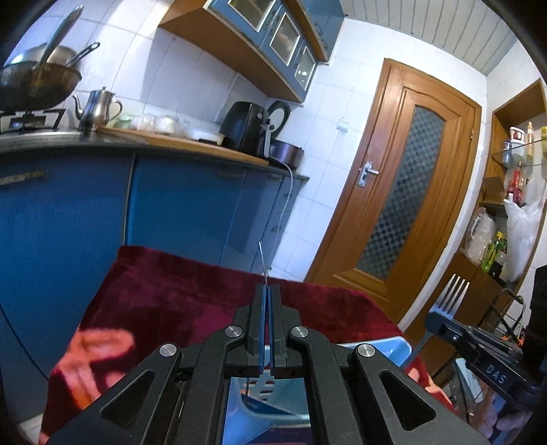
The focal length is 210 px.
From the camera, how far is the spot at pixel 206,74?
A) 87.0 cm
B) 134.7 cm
A)
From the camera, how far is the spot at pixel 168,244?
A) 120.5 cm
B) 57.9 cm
B)
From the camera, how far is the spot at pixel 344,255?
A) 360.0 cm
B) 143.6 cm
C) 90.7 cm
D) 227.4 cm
B)
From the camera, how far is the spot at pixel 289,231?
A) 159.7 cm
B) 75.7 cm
A)
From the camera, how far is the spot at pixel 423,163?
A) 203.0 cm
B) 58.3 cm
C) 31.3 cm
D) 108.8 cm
D)
